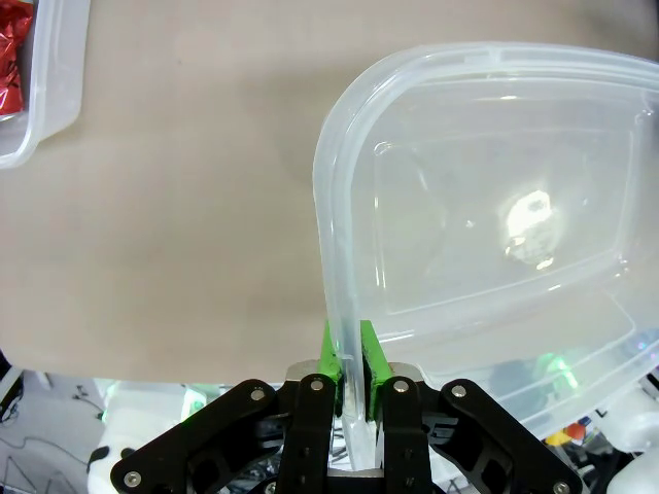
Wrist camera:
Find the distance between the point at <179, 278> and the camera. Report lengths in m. 0.344 metres
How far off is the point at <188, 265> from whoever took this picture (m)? 0.339 metres
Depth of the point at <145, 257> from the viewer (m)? 0.331 metres
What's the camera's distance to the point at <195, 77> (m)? 0.273 metres
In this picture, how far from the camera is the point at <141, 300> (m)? 0.349 metres
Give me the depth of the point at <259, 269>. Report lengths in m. 0.347 metres
